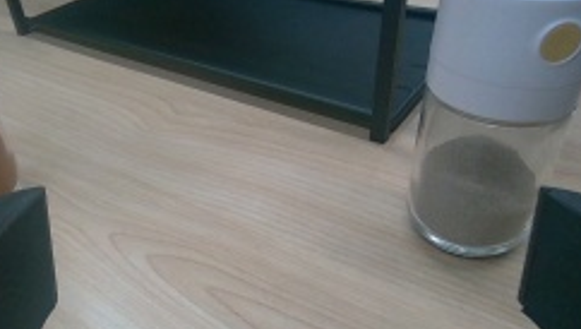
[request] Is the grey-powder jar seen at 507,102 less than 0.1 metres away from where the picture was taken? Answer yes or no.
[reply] no
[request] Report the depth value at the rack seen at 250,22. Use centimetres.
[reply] 49.8 centimetres
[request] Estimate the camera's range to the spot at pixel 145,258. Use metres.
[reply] 0.254 metres
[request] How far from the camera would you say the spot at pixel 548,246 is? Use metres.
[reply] 0.093 metres
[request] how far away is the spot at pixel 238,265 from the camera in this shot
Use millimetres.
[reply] 251 millimetres
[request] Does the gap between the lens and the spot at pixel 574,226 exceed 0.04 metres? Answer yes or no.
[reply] yes
